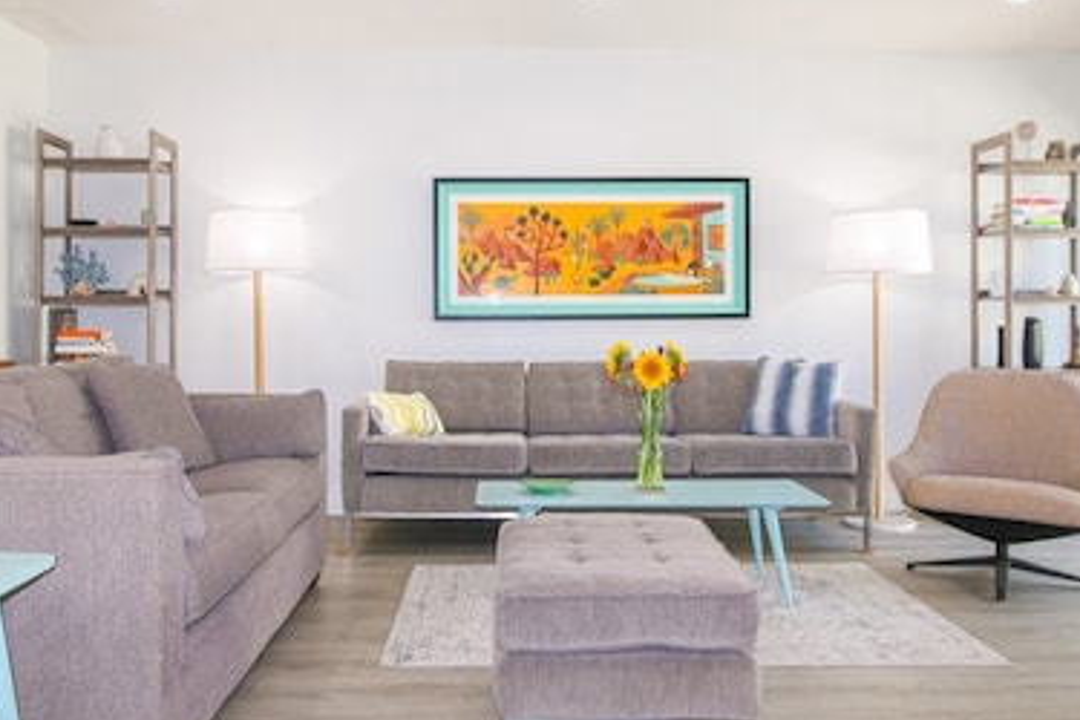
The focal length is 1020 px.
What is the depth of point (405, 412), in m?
4.73
